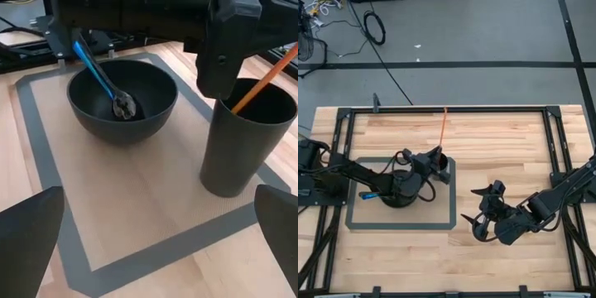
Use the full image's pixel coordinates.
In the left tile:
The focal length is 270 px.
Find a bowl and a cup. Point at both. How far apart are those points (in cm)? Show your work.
Bowl: pixel (125, 130), depth: about 32.5 cm
Cup: pixel (243, 136), depth: about 25.4 cm
Gap across the image: about 11.5 cm
Depth gap = 32.5 - 25.4 = 7.1 cm
Straight-line distance = sqrt(gap across the image^2 + depth gap^2) = sqrt(11.5^2 + 7.1^2) = 13.5 cm
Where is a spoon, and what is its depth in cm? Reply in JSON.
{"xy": [97, 76], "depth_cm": 39.4}
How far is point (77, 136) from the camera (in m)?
0.404
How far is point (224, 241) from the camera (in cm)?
29.9
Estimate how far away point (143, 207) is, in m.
0.325
